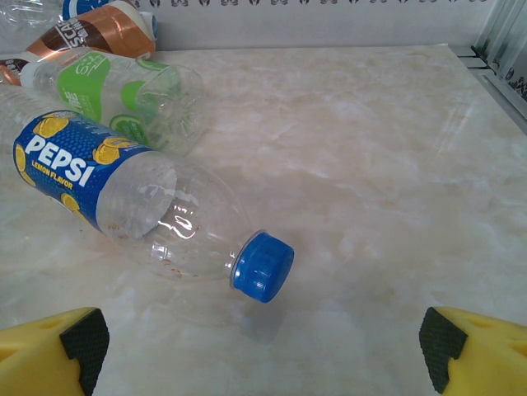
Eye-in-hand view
If the Pepsi bottle at (x=123, y=190) gets picked up only if it is not closer to the camera than the brown-labelled bottle at (x=90, y=33), does the Pepsi bottle at (x=123, y=190) get picked up? no
To measure how far the Pepsi bottle at (x=123, y=190) is from the gripper, holding the tape's zero end at the Pepsi bottle at (x=123, y=190), which way would the tape run as seen from the camera, left or right? right
From the camera's own point of view, is the Pepsi bottle at (x=123, y=190) toward its left or right? left
To line up the gripper with the green-labelled bottle at (x=123, y=91), which way, left or right, should the gripper be moved in the camera's view? left
Which way should the gripper move sideways to back away from the brown-labelled bottle at (x=90, y=33), left or right, from the camera's view? right
In the unaltered camera image, is the brown-labelled bottle at (x=90, y=33) to the right or left of the gripper? left
